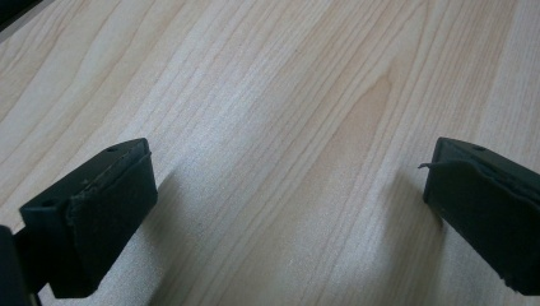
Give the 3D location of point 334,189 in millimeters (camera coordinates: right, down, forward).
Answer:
(23, 13, 99)

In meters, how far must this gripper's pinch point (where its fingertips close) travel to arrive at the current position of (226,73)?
0.046

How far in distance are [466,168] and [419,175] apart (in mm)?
32

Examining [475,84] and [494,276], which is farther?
[475,84]

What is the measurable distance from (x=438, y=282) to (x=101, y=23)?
0.172m

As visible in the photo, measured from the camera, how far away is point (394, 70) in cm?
11.8

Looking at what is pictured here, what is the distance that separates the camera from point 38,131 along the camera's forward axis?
0.349ft

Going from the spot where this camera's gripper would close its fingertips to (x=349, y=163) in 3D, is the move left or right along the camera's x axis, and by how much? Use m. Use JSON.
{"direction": "right", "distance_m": 0.020}

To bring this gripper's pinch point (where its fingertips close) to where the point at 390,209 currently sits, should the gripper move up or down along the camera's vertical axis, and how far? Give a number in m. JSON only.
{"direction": "down", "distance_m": 0.018}

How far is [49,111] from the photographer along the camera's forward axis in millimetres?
110

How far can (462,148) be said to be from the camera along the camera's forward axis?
73 mm

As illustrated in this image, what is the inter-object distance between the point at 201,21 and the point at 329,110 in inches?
2.87

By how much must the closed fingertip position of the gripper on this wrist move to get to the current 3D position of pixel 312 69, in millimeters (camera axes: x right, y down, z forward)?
(8, -38, 6)

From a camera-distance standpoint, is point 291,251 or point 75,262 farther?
point 291,251

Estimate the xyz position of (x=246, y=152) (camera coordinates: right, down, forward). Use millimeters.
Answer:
(-9, 0, 104)

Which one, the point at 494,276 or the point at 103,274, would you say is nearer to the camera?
the point at 103,274

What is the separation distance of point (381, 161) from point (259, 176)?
0.151ft

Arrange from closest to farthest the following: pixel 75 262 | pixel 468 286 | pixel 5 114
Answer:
pixel 75 262 < pixel 468 286 < pixel 5 114

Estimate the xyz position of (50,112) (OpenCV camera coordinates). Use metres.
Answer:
(-0.088, -0.016, 0.109)

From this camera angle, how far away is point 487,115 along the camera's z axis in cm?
11.1

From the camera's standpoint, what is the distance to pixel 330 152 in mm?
104

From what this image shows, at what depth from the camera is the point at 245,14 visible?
5.09 inches

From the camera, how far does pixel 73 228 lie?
52 mm

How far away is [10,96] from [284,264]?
0.128 meters

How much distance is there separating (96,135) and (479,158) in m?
0.125

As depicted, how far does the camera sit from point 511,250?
0.061m

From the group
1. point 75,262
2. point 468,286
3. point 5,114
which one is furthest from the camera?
point 5,114
